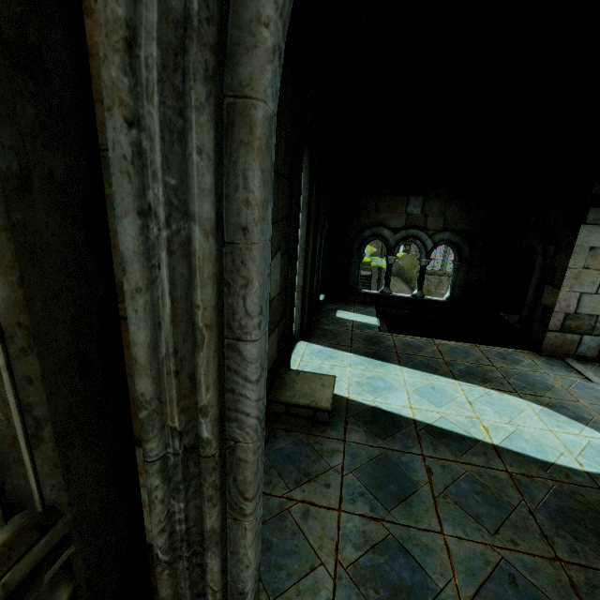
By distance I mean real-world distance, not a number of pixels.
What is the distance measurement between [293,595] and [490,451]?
9.48ft

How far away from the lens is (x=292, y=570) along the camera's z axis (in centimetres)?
239

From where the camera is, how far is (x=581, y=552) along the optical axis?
2.66m

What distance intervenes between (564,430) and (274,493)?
4.17m

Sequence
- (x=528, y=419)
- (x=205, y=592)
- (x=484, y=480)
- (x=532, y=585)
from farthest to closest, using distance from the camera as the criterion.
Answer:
(x=528, y=419)
(x=484, y=480)
(x=532, y=585)
(x=205, y=592)

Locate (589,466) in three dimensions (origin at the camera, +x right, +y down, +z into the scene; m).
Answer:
(3.49, 2.01, 3.62)

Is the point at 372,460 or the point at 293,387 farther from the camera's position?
the point at 293,387

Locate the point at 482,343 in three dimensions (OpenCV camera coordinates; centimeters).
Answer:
(554, 132, 912)

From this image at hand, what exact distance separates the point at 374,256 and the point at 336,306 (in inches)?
1035

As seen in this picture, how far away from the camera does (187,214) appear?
74 centimetres

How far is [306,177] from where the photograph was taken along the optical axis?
562 centimetres

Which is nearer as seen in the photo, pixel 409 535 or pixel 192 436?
pixel 192 436

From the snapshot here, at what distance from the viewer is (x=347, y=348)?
634 cm

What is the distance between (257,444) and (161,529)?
1.26 feet

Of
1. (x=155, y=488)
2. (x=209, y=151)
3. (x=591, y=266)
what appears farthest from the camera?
(x=591, y=266)

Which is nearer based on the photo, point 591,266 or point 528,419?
point 528,419

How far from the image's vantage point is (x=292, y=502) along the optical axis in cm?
295

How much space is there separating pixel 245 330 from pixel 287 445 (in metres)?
3.19

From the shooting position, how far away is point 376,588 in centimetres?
231

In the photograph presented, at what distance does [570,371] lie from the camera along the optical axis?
5.95m

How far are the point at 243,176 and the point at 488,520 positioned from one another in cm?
378

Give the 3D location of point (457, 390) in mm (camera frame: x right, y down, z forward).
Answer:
(2657, 1522, 5047)

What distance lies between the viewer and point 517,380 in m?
5.50
